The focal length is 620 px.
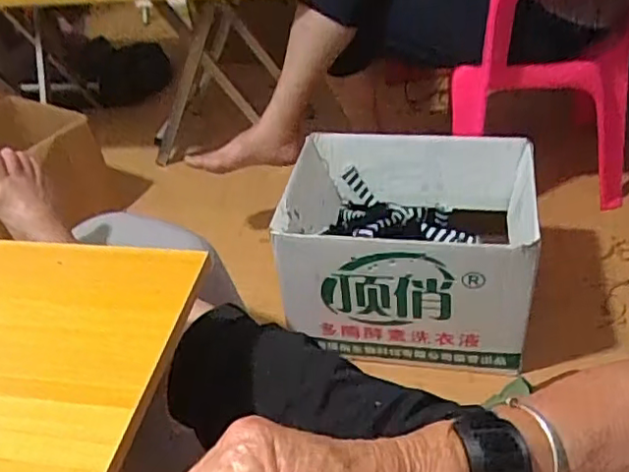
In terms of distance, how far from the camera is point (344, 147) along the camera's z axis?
1.008 m

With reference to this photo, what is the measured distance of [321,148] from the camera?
1.023m

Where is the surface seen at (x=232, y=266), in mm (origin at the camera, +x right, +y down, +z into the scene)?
(-172, 65, 1299)

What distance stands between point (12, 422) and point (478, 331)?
66.4 centimetres

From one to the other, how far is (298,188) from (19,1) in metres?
0.774

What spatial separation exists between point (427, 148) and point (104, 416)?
74.6cm

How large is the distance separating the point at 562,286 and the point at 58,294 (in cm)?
84.9

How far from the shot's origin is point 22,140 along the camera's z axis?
132.2 cm

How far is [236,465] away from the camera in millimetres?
265

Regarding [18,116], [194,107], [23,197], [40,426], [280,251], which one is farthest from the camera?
[194,107]

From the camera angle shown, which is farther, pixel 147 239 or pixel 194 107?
pixel 194 107

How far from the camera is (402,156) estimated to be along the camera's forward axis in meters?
1.033

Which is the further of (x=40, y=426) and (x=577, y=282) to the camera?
(x=577, y=282)

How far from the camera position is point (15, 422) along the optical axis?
430mm

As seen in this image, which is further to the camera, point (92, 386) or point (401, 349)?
point (401, 349)

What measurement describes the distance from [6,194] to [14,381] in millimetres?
363

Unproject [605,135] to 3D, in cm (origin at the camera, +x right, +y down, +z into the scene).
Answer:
(51.6, -17.8, 109.8)

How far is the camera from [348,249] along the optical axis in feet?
2.793

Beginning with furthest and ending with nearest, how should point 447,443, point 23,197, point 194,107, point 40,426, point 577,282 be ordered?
point 194,107 > point 577,282 > point 23,197 > point 40,426 > point 447,443

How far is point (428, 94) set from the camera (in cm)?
142.8

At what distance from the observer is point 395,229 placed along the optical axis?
0.979m

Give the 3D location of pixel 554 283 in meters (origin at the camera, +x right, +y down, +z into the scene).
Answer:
(0.418, 0.083, 1.078)

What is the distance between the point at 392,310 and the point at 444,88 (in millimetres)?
682
